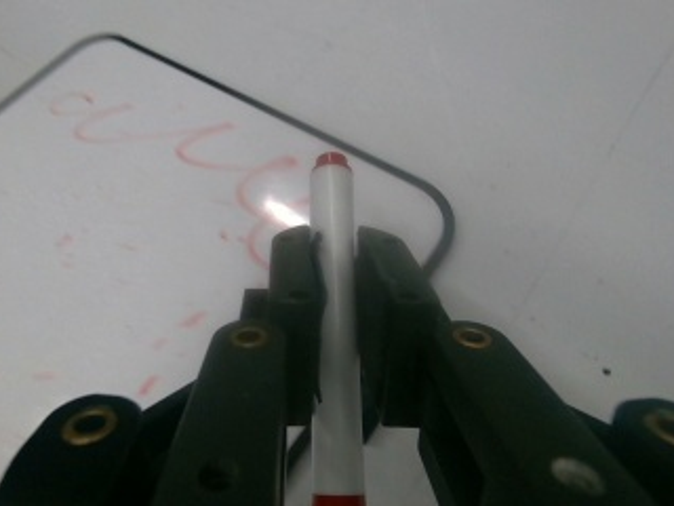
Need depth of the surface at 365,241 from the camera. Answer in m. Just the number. 0.101
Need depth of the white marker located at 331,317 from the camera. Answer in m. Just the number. 0.097
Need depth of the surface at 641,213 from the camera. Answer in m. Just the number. 0.154
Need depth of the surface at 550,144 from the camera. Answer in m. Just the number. 0.170
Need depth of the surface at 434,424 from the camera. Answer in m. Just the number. 0.074
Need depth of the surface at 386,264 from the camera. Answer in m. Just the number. 0.091
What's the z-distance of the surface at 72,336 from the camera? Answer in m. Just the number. 0.143
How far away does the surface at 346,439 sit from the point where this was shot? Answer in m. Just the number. 0.089
